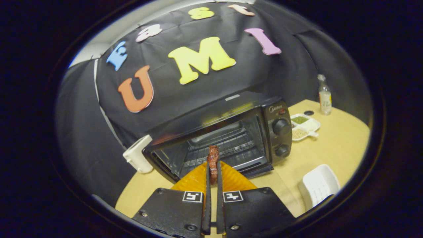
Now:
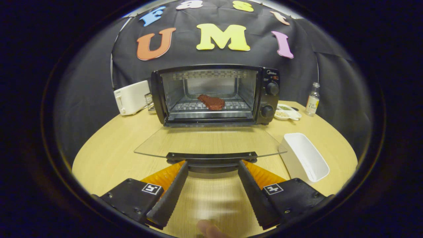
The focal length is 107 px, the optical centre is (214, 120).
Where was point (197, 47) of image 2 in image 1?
[181, 81]
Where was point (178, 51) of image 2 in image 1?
[164, 92]
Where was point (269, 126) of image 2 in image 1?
[288, 158]
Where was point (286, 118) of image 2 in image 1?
[305, 137]
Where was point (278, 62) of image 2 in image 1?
[270, 63]
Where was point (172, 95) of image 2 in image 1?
[176, 159]
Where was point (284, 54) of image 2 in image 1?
[271, 52]
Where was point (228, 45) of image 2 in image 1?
[211, 67]
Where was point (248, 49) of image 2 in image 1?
[234, 62]
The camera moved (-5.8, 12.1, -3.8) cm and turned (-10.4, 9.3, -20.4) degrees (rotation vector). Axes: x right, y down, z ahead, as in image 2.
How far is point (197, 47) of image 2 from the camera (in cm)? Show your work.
Same point in image 1: (181, 81)
Lens distortion: too large to triangulate
Estimated depth ≈ 53.5 cm
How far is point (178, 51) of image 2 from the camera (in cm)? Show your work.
Same point in image 1: (164, 92)
Lens distortion: too large to triangulate
Estimated depth ≈ 53.7 cm
